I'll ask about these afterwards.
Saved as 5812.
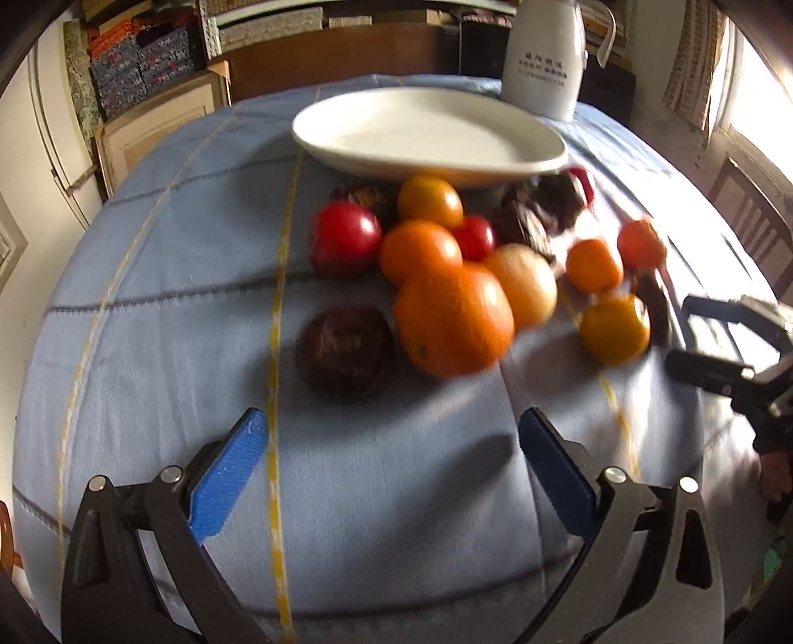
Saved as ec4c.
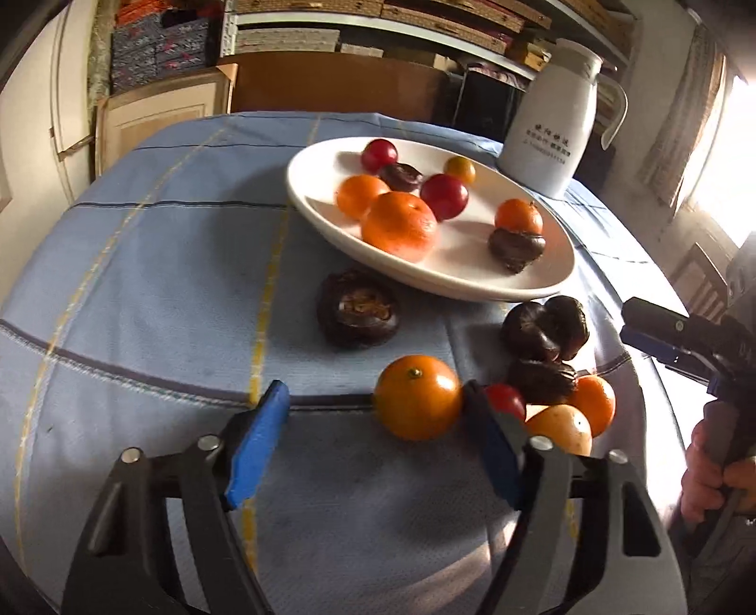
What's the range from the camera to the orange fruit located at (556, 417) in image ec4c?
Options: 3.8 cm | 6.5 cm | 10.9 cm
10.9 cm
